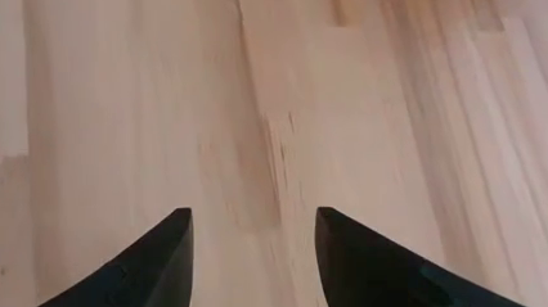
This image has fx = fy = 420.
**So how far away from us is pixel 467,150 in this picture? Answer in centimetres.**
32.9 cm.

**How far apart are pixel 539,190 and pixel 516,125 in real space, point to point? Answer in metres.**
Roughly 0.053 m.

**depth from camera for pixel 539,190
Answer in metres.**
Maybe 0.343 m.

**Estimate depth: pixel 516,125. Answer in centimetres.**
I'd estimate 35.4 cm.

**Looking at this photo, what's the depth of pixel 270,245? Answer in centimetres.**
25.2 cm from the camera.

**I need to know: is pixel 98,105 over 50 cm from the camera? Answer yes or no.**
No

